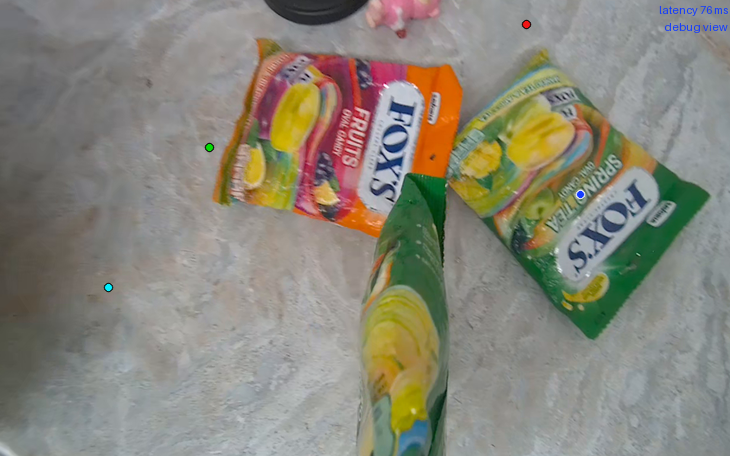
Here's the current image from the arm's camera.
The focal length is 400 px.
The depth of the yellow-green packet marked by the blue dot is 27 cm.
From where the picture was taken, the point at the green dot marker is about 34 cm away.
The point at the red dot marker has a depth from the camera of 34 cm.
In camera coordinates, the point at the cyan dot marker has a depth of 31 cm.
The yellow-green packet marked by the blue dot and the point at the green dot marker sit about 29 cm from each other.
